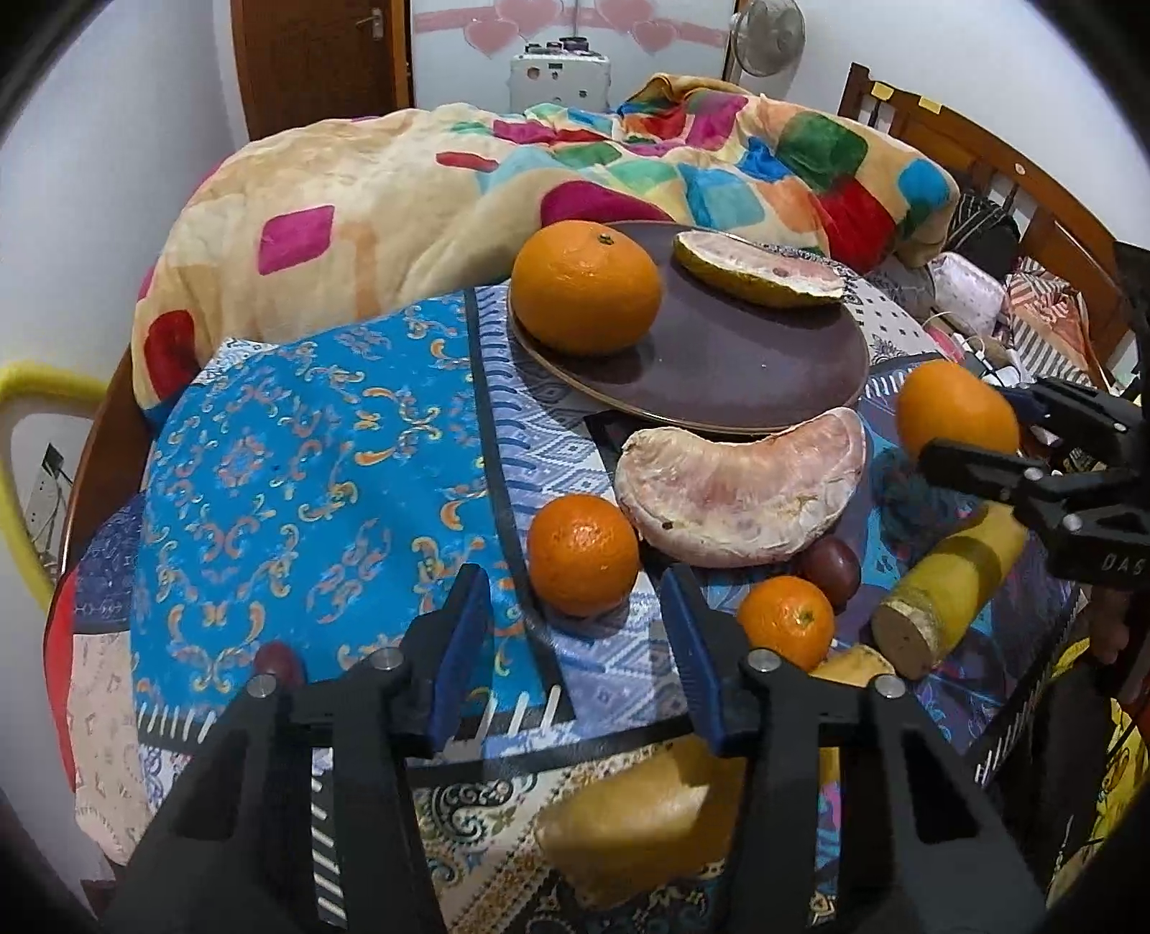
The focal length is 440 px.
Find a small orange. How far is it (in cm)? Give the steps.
Position in the image: (581, 543)
Edges: (583, 494), (583, 616)
Span in the image = 616 - 494 = 122 px
Actual span ≈ 3.6 cm
Depth = focal length · actual span / span in the image = 440 · 3.6 / 122 = 13.0 cm
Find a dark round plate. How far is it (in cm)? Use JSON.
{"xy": [720, 364], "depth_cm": 20.5}
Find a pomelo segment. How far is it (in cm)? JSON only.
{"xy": [737, 267], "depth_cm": 22.6}
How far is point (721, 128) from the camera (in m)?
0.62
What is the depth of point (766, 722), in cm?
6.0
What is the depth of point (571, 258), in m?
0.16
